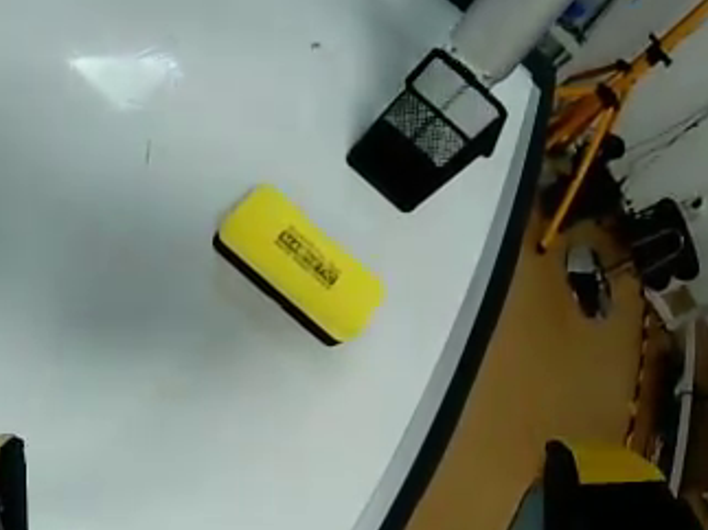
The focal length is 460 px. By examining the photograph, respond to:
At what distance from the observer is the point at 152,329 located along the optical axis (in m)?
0.25

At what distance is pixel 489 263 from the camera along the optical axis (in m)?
0.41

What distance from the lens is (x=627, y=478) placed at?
0.07m

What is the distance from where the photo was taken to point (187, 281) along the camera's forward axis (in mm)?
270

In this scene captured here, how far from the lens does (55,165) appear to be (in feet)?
0.82

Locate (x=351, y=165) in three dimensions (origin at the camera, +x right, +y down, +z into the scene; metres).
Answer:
(-0.001, -0.081, 0.371)

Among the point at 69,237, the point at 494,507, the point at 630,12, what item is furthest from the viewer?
the point at 630,12

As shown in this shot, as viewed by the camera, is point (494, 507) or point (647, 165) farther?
point (647, 165)

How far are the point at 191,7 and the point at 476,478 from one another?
1.39 meters

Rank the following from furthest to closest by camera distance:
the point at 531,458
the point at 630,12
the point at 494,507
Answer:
the point at 630,12 > the point at 531,458 > the point at 494,507

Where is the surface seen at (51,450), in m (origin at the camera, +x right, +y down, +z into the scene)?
(-0.157, 0.102, 0.194)

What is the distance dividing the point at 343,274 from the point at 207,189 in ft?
0.36

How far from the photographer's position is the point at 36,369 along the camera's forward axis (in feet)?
0.67

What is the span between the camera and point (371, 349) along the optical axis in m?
0.32

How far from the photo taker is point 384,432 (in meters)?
0.30

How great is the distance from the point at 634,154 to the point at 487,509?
2.08 m

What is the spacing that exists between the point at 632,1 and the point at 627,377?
1680mm

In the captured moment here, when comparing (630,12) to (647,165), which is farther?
(647,165)

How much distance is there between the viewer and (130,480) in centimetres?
21.0

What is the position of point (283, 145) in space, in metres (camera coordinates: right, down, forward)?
(-0.053, -0.093, 0.348)

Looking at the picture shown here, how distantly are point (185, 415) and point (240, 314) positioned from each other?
72 mm

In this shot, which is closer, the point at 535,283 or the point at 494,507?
the point at 494,507

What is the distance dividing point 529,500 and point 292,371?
1.39 m
